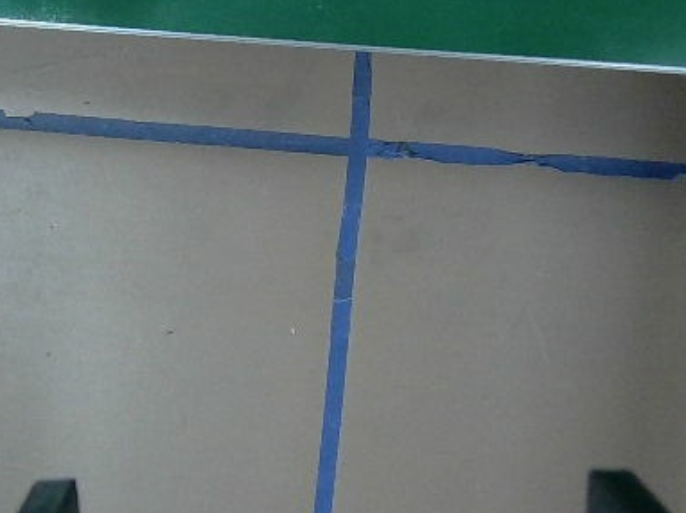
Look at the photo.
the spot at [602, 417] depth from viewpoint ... 49 cm
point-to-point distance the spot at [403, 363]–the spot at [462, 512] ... 9 cm
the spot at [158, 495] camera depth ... 47 cm
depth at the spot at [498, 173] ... 46 cm
